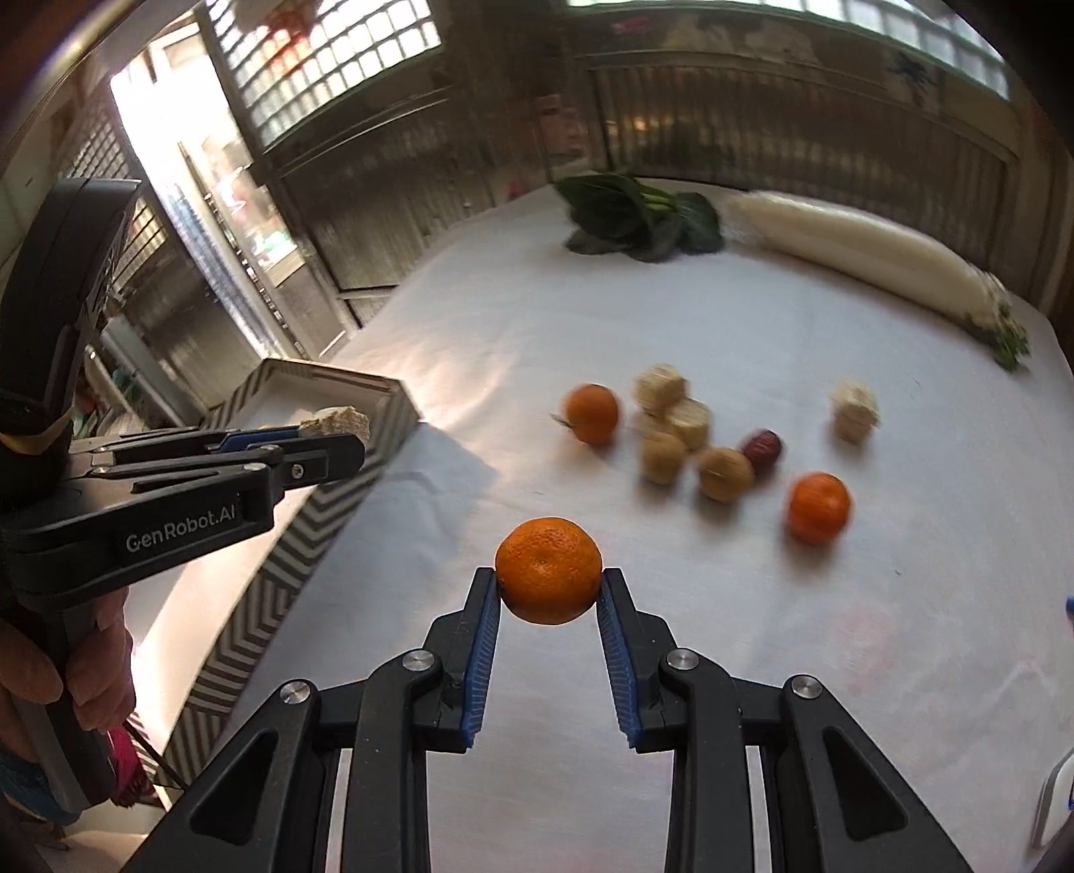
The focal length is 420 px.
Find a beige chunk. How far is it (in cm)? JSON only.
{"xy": [662, 386], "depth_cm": 20.8}
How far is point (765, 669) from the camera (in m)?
0.143
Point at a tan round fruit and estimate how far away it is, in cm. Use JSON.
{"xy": [725, 471], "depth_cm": 17.8}
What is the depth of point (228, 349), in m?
1.494
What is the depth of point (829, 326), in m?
0.244
